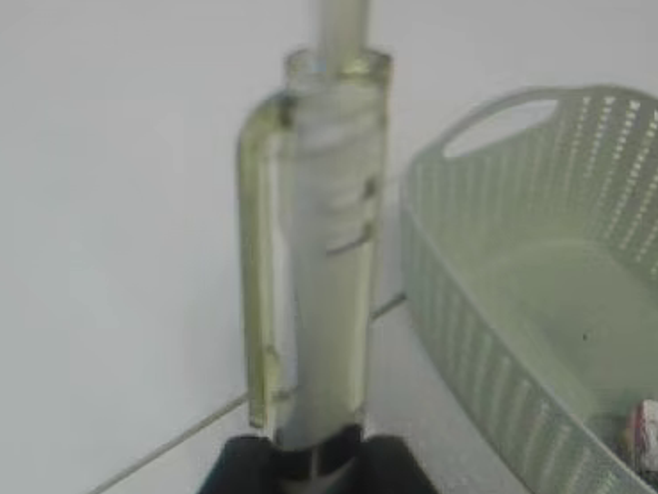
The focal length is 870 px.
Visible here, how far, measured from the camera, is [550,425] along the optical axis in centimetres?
32.9

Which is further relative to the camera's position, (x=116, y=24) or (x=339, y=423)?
(x=116, y=24)

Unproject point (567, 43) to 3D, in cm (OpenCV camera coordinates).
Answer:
(16.1, -13.7, 60.6)

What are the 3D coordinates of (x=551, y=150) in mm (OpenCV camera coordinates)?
(113, -49, 452)

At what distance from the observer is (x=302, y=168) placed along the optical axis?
0.086 metres

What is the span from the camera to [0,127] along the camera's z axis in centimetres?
53.7

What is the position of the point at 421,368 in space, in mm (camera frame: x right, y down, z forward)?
(46, 60, 434)

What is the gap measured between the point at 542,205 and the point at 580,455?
0.602 feet

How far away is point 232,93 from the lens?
1.850 ft

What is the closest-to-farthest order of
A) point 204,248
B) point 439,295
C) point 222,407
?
point 439,295
point 222,407
point 204,248

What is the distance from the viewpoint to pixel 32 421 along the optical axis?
1.335 ft

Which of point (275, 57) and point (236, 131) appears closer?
point (236, 131)

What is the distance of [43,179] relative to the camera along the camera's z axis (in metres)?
0.510

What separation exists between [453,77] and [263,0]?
15.2 cm

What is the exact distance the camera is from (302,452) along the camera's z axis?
0.103 m

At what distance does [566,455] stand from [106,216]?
0.936ft

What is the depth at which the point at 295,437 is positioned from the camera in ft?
0.336

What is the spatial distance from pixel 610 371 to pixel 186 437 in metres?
0.208

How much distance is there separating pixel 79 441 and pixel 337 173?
35.0 centimetres

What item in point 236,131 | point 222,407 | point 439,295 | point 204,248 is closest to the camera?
point 439,295

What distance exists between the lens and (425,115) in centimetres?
55.7

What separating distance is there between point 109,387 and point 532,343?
210 millimetres
